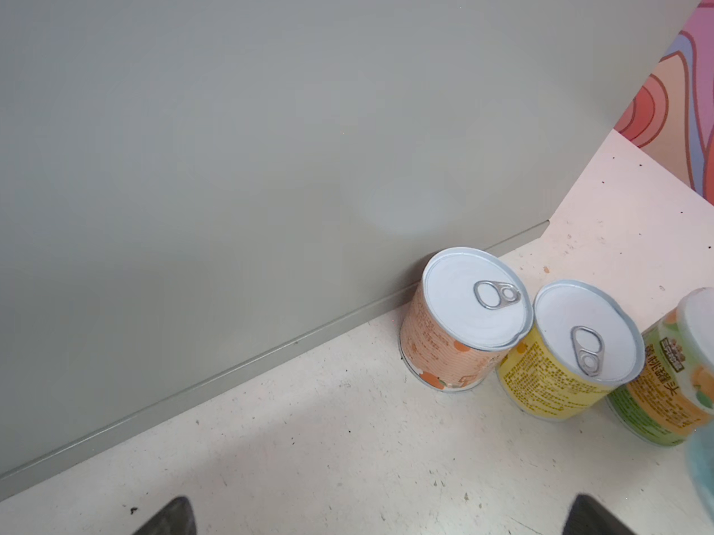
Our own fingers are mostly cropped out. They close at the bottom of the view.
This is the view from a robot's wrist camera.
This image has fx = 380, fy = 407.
The peach can near (472, 312) lies roughly 163mm from the fingertips.
The distance separating the silver pull-tab lid near (509, 295) from the fingertips is 189mm.
Seen from the wrist camera, the yellow can near (577, 356) is offset from the fingertips by 125mm right.
The remaining forward travel before the fingers are even with the yellow can near (577, 356) is 133mm.
